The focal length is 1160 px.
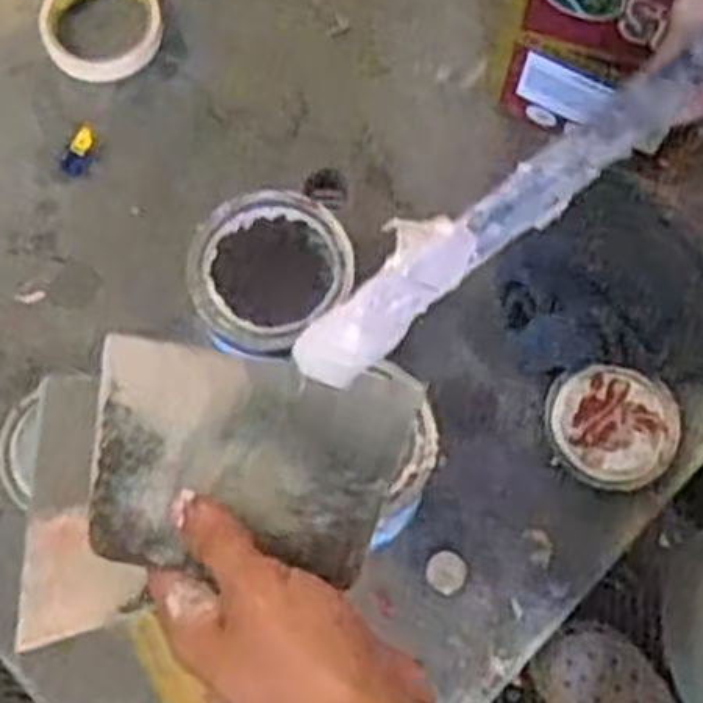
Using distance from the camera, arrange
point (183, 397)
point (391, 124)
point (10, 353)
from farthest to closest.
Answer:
point (391, 124) → point (10, 353) → point (183, 397)

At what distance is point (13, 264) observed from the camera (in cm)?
85.5

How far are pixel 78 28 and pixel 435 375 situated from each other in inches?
15.56

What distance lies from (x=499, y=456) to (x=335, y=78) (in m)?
0.332

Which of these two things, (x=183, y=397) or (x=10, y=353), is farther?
(x=10, y=353)

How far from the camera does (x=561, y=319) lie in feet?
2.729

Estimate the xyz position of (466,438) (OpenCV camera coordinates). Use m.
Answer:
(0.082, 0.060, 0.822)

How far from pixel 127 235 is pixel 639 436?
40.1 cm

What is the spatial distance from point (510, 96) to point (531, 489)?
0.972 ft

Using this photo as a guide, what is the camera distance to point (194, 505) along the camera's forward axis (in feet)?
1.581

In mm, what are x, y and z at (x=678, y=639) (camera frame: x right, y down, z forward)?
(288, 251, 1031)

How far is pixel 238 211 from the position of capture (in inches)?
29.46

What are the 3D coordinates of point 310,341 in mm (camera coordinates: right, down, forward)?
(-15, -4, 434)

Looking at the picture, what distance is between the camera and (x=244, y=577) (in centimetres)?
44.9

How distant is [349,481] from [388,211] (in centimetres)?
41.1

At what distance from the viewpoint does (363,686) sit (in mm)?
424

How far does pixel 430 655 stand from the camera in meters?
0.790

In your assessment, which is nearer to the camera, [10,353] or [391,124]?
[10,353]

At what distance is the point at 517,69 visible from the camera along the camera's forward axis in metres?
0.842

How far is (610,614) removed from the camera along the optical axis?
134.0 centimetres

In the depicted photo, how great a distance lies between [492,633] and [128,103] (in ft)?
1.563

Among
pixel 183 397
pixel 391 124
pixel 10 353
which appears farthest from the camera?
pixel 391 124
